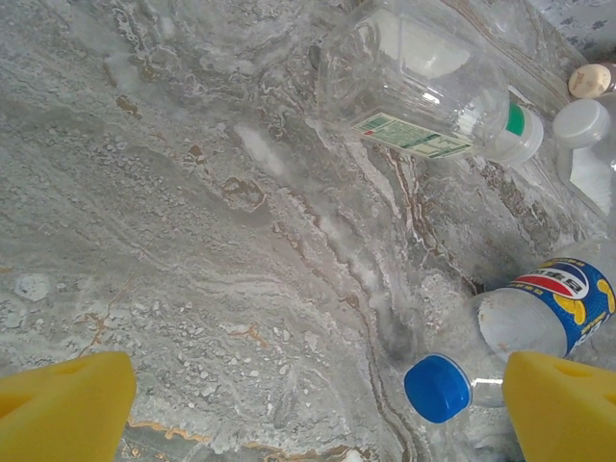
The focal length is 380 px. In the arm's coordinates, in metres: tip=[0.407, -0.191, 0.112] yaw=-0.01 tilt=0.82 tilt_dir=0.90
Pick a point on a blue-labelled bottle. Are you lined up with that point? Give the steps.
Blue-labelled bottle: pixel (553, 298)
Spot straight below the gripper: (203, 338)
Gap right in the picture ~ 0.199 m
Gap up in the picture ~ 0.018 m
Picture right, in the arm's axes = (cos(yaw), sin(yaw)) = (cos(-0.01), sin(-0.01)) = (1.000, -0.010)
Picture up, in the arm's axes = (-sin(yaw), cos(yaw)) = (0.010, 1.000)
Move = gap right * picture right + gap up * picture up = 0.199 * (1.000, -0.010) + 0.018 * (0.010, 1.000) = (0.199, 0.016) m
Target = tip + move = (0.407, -0.191) + (0.199, 0.016) = (0.606, -0.175) m
Length of the move = sqrt(0.199**2 + 0.016**2) = 0.200 m
Lined up (within 0.02 m)? 0.200 >= 0.02, so no
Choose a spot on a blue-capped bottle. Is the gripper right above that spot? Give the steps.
Blue-capped bottle: pixel (437, 389)
Spot straight below the gripper: (203, 338)
Gap right in the picture ~ 0.105 m
Gap up in the picture ~ -0.027 m
Picture right, in the arm's axes = (cos(yaw), sin(yaw)) = (cos(-0.01), sin(-0.01)) = (1.000, -0.010)
Picture up, in the arm's axes = (-sin(yaw), cos(yaw)) = (0.010, 1.000)
Move = gap right * picture right + gap up * picture up = 0.105 * (1.000, -0.010) + (-0.027) * (0.010, 1.000) = (0.105, -0.028) m
Target = tip + move = (0.407, -0.191) + (0.105, -0.028) = (0.512, -0.219) m
Length of the move = sqrt(0.105**2 + (-0.028)**2) = 0.109 m
Lined up (within 0.02 m)? 0.109 >= 0.02, so no
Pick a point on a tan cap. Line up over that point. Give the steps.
Tan cap: pixel (589, 79)
Spot straight below the gripper: (203, 338)
Gap right in the picture ~ 0.362 m
Gap up in the picture ~ 0.233 m
Picture right, in the arm's axes = (cos(yaw), sin(yaw)) = (cos(-0.01), sin(-0.01)) = (1.000, -0.010)
Picture up, in the arm's axes = (-sin(yaw), cos(yaw)) = (0.010, 1.000)
Move = gap right * picture right + gap up * picture up = 0.362 * (1.000, -0.010) + 0.233 * (0.010, 1.000) = (0.364, 0.229) m
Target = tip + move = (0.407, -0.191) + (0.364, 0.229) = (0.771, 0.038) m
Length of the move = sqrt(0.364**2 + 0.229**2) = 0.430 m
Lined up already (within 0.02 m)? 0.430 >= 0.02, so no
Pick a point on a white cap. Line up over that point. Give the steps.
White cap: pixel (580, 121)
Spot straight below the gripper: (203, 338)
Gap right in the picture ~ 0.308 m
Gap up in the picture ~ 0.170 m
Picture right, in the arm's axes = (cos(yaw), sin(yaw)) = (cos(-0.01), sin(-0.01)) = (1.000, -0.010)
Picture up, in the arm's axes = (-sin(yaw), cos(yaw)) = (0.010, 1.000)
Move = gap right * picture right + gap up * picture up = 0.308 * (1.000, -0.010) + 0.170 * (0.010, 1.000) = (0.310, 0.167) m
Target = tip + move = (0.407, -0.191) + (0.310, 0.167) = (0.717, -0.024) m
Length of the move = sqrt(0.310**2 + 0.167**2) = 0.352 m
Lined up already (within 0.02 m)? 0.352 >= 0.02, so no
